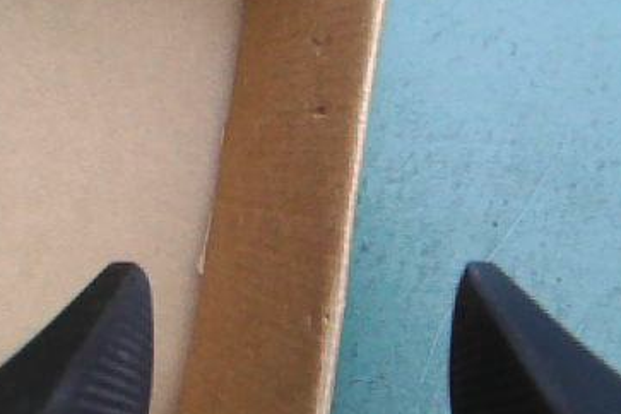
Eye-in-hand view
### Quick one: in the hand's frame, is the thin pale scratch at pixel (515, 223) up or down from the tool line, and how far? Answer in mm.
down by 88 millimetres

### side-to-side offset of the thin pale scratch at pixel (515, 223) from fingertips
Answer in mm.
right by 87 millimetres

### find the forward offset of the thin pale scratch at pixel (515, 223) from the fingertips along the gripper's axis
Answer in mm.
~189 millimetres

